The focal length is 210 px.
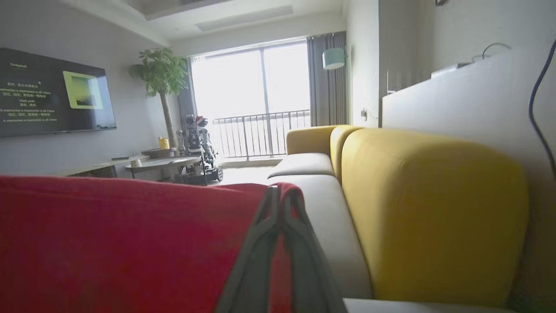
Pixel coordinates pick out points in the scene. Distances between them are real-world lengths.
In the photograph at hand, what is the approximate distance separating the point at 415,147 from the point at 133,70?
3.47 metres

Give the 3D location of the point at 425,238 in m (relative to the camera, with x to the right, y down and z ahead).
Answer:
(0.332, 0.183, 0.483)

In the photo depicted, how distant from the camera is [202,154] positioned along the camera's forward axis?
2.97m

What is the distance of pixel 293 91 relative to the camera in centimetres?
373.7

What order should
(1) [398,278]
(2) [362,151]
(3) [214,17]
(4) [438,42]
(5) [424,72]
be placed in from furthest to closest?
1. (3) [214,17]
2. (5) [424,72]
3. (4) [438,42]
4. (2) [362,151]
5. (1) [398,278]

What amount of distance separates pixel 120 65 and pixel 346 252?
3.36 meters

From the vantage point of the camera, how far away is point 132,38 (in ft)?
9.32

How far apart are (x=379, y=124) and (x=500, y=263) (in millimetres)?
1366

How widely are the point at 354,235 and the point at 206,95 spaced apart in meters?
3.78

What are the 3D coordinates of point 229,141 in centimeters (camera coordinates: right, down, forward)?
(-90.2, -29.5, 404.7)

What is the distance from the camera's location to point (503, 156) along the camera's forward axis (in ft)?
1.45

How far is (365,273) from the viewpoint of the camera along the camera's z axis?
24.28 inches

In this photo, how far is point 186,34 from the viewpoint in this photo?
3353 millimetres

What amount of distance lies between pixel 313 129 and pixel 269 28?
1849 millimetres

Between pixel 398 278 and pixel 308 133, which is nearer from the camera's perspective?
pixel 398 278

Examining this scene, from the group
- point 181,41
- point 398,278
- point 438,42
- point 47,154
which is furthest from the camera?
point 181,41

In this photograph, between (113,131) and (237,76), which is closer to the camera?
(113,131)

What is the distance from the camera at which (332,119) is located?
11.615 ft

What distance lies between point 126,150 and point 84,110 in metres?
0.73

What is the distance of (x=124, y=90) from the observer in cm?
280.4

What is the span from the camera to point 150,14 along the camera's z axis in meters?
2.46

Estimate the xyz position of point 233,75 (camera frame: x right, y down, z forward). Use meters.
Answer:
(-0.784, -1.424, 3.809)

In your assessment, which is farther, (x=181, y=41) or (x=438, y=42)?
(x=181, y=41)
